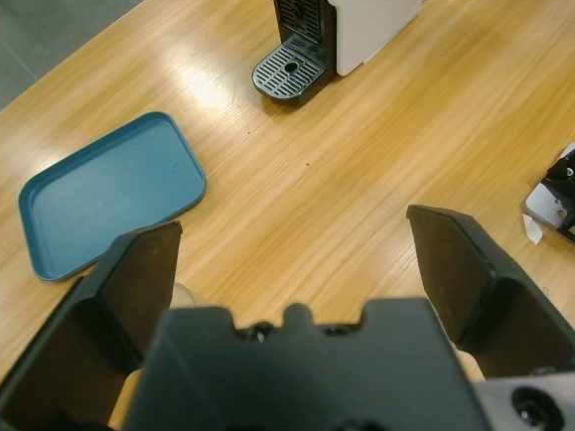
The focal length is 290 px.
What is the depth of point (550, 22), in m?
0.40
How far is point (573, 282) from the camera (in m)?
0.29
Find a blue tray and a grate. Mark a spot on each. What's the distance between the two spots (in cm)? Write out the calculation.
Blue tray: pixel (137, 176), depth ≈ 40.0 cm
Grate: pixel (285, 73), depth ≈ 39.1 cm
Gap across the image ≈ 24.2 cm
Depth gap = 40.0 - 39.1 = 0.9 cm
Total distance = √(gap across the image² + depth gap²) = √(24.2² + 0.9²) = 24.2 cm
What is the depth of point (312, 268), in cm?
33.0
